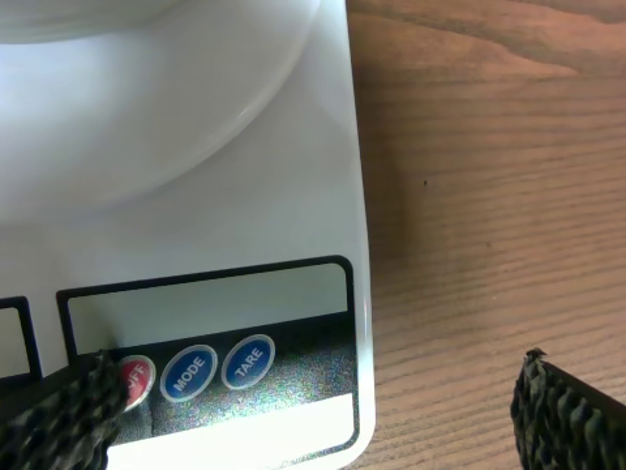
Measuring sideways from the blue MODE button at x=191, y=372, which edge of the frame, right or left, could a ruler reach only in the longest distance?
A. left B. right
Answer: B. right
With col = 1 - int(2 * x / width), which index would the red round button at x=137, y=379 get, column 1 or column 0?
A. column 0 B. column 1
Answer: B. column 1
